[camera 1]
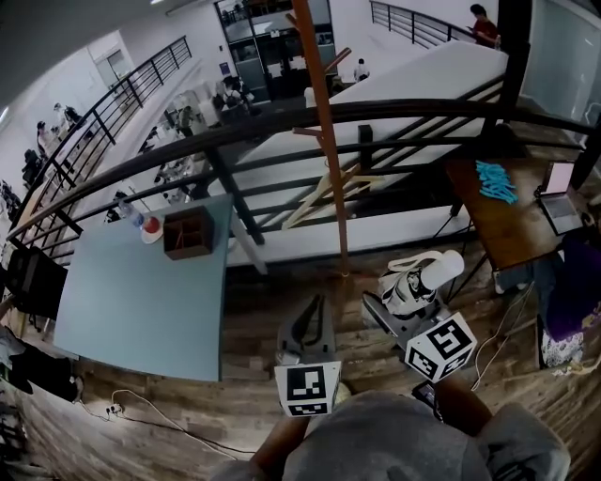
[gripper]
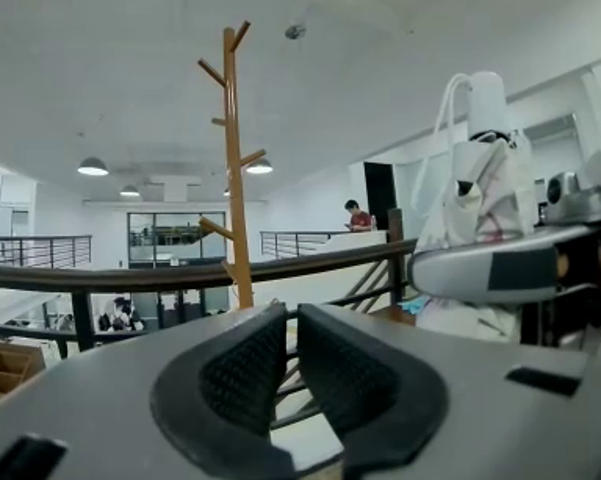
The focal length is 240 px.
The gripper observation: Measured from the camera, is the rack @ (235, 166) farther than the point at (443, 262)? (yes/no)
yes
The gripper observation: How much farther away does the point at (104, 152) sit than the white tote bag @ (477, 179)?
406 centimeters
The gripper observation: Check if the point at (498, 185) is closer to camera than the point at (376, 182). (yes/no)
yes
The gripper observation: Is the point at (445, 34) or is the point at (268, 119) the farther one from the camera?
the point at (268, 119)
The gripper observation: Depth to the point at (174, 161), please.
543 centimeters
